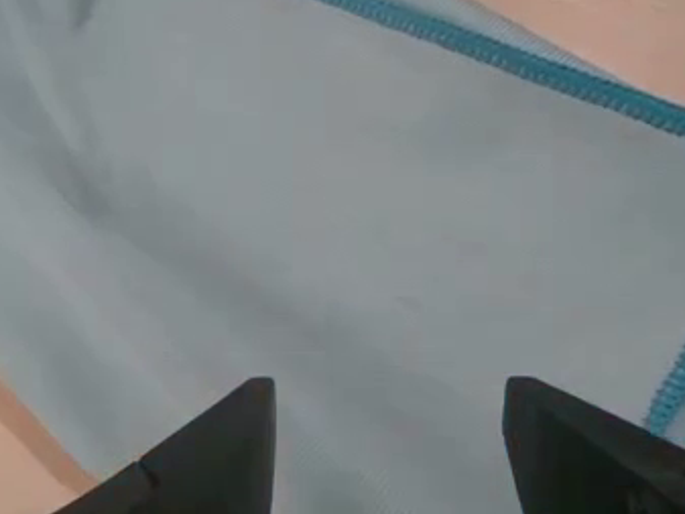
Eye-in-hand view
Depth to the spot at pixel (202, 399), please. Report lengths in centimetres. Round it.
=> about 19 centimetres
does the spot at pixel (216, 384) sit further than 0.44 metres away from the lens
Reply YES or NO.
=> NO
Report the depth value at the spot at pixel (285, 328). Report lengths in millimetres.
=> about 187 millimetres
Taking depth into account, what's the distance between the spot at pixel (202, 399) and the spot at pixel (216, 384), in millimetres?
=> about 6 millimetres
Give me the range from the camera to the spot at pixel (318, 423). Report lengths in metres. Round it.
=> about 0.18 metres
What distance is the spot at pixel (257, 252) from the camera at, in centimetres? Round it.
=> about 19 centimetres
